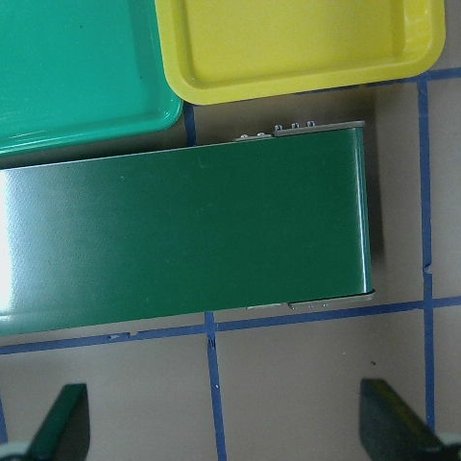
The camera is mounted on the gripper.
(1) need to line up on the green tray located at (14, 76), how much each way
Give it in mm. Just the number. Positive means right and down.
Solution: (-184, -178)
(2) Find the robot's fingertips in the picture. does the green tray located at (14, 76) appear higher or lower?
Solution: higher
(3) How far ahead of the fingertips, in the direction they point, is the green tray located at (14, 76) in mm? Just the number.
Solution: 301
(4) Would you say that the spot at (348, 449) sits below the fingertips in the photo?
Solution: yes
